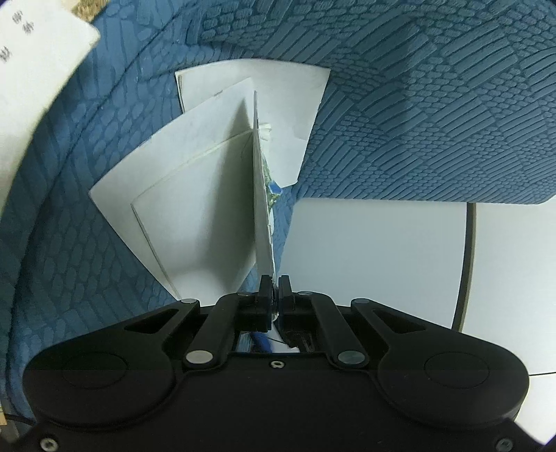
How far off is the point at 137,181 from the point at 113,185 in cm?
2.0

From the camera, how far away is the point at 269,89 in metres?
0.254

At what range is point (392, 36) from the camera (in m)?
0.158

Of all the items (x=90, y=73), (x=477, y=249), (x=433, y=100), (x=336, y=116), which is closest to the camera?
(x=90, y=73)

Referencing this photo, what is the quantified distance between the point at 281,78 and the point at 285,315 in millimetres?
241

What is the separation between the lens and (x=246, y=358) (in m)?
0.061

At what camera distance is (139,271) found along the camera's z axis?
6.97 inches

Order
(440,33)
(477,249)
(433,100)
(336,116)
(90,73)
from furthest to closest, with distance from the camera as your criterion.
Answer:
(477,249) → (336,116) → (433,100) → (440,33) → (90,73)

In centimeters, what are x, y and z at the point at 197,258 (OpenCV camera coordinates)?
(-7.2, 3.6, 23.9)

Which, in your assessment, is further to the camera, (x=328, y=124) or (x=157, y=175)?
(x=328, y=124)

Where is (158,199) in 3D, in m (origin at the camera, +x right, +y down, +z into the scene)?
(-0.088, -0.017, 0.186)

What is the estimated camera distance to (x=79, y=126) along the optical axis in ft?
0.373

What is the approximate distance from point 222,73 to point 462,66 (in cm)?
22.8

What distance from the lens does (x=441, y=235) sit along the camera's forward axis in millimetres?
431

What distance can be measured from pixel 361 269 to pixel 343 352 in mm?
442

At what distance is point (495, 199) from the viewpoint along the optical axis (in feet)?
1.061

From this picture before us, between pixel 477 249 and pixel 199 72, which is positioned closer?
pixel 199 72

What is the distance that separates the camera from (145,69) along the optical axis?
0.482 feet

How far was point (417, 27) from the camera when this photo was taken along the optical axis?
0.457 feet

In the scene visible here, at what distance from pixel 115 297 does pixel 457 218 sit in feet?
1.818

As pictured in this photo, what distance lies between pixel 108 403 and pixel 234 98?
0.831ft

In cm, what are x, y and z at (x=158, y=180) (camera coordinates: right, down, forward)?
(-8.7, -3.1, 18.2)

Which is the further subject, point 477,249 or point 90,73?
point 477,249
